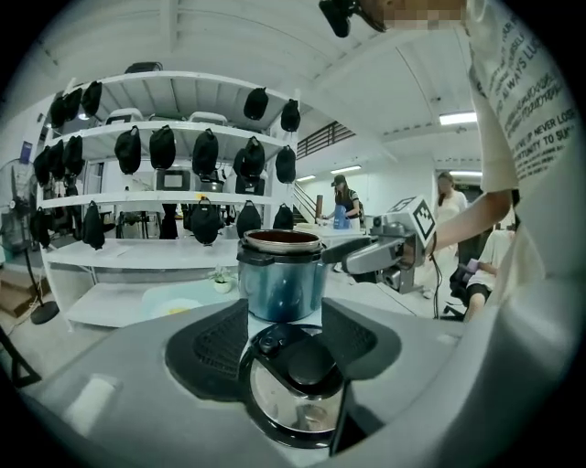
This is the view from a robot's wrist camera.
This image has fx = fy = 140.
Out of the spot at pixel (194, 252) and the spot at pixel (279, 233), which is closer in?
the spot at pixel (279, 233)
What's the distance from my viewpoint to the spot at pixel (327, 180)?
around 527.8 cm
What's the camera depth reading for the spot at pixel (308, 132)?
around 441.2 cm
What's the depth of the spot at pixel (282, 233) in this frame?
around 50.3 cm
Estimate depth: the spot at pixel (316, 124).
around 382.9 cm
